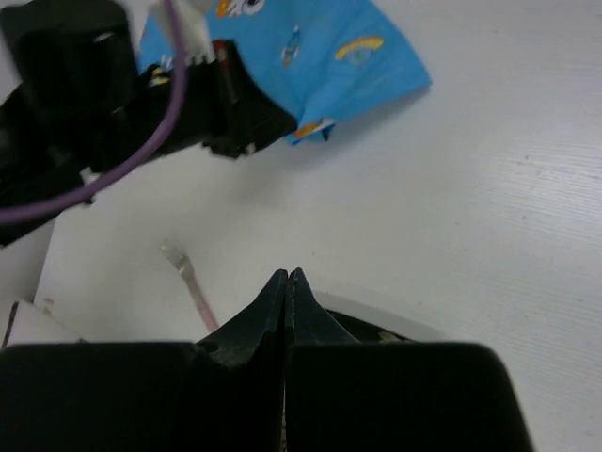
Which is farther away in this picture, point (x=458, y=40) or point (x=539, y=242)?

point (x=458, y=40)

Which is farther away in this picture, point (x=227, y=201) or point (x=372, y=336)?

point (x=227, y=201)

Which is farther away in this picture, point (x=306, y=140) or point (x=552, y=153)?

point (x=306, y=140)

